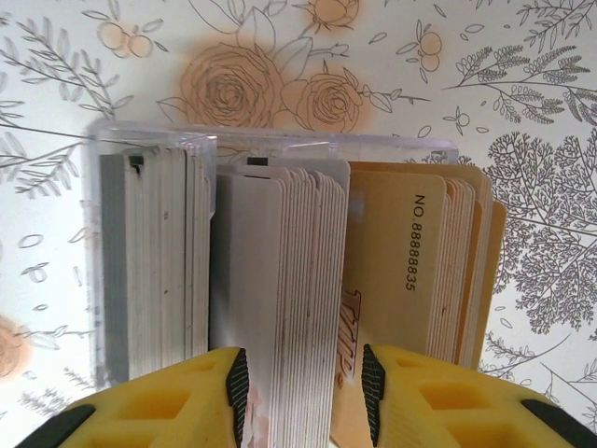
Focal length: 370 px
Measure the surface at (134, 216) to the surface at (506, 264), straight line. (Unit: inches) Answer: 6.8 inches.
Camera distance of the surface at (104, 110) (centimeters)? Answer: 14.0 centimeters.
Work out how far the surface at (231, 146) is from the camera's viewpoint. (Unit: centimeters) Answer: 15.0 centimeters.
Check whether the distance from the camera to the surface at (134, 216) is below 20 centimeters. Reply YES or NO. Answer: YES.
